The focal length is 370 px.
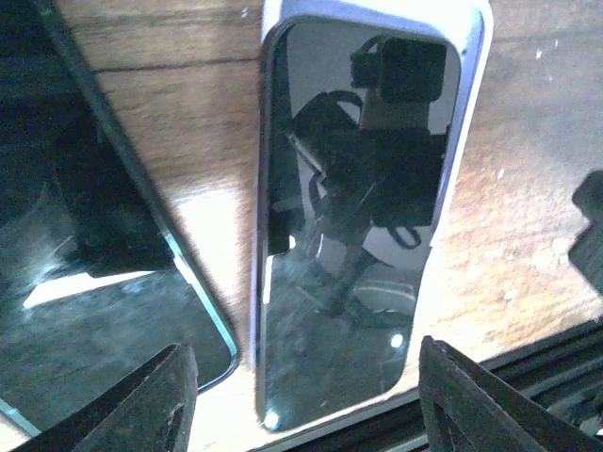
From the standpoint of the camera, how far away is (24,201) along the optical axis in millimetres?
95

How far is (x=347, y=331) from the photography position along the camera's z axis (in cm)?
15.2

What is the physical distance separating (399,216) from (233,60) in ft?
0.256

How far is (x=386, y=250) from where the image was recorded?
0.466 feet

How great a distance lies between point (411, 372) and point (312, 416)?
6.8 centimetres

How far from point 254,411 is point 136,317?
85mm

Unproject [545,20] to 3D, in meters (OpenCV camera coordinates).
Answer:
(0.093, -0.081, 0.141)

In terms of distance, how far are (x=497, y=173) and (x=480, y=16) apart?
0.067 meters

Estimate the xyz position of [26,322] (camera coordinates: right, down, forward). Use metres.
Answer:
(-0.082, 0.028, 0.108)

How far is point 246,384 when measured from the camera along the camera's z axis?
0.165 metres

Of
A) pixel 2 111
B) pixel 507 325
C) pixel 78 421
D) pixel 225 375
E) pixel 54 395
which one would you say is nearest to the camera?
pixel 78 421

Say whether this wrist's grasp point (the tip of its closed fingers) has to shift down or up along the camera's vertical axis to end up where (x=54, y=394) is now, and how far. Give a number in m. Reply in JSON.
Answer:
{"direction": "down", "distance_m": 0.020}

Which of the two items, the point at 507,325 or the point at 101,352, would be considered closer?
the point at 101,352

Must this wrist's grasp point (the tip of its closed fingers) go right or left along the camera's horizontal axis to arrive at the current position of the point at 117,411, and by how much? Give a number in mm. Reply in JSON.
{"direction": "left", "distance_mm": 32}

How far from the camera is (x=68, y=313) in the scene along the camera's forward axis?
0.364 ft

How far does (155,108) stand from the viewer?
108 millimetres

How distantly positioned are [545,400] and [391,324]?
0.189 m

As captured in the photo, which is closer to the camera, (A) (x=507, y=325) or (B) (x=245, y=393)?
(B) (x=245, y=393)

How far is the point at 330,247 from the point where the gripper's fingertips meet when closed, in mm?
47

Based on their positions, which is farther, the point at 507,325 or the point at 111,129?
the point at 507,325

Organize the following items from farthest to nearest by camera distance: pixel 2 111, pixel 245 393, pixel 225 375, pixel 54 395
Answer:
pixel 245 393 > pixel 225 375 > pixel 54 395 > pixel 2 111

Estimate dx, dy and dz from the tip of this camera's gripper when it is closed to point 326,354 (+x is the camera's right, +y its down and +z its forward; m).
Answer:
(0.008, 0.017, 0.058)

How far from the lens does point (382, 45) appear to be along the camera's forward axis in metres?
0.111

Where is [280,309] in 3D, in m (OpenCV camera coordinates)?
(-0.009, 0.029, 0.135)

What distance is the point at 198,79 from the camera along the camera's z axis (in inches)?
4.28

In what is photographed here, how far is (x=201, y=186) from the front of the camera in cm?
12.2

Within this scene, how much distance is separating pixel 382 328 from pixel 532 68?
123 millimetres
